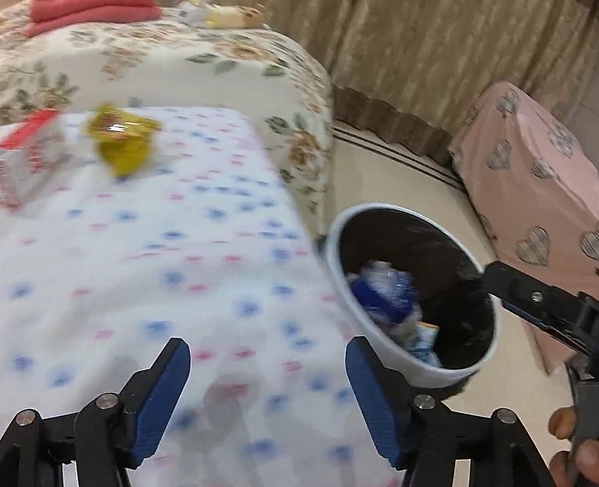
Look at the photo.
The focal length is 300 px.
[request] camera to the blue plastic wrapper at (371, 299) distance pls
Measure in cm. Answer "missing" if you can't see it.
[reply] About 23.6 cm from the camera.
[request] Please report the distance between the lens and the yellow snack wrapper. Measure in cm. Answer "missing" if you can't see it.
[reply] 20.9 cm.
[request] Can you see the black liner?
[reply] yes
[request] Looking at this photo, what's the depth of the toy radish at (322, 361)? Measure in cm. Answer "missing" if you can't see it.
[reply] missing
